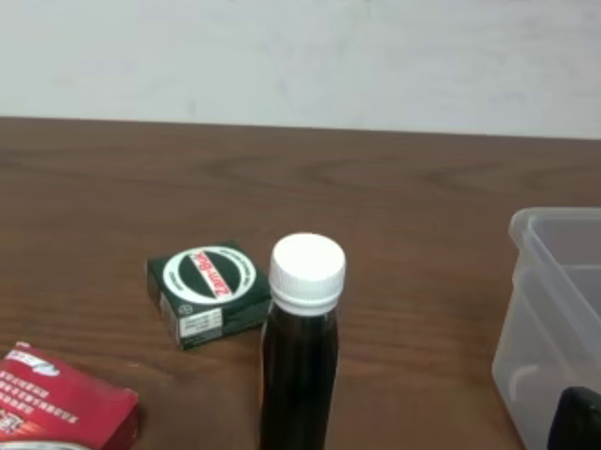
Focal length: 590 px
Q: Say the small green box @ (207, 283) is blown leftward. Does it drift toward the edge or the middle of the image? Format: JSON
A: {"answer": "the edge"}
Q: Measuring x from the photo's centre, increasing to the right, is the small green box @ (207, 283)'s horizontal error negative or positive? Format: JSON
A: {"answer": "negative"}
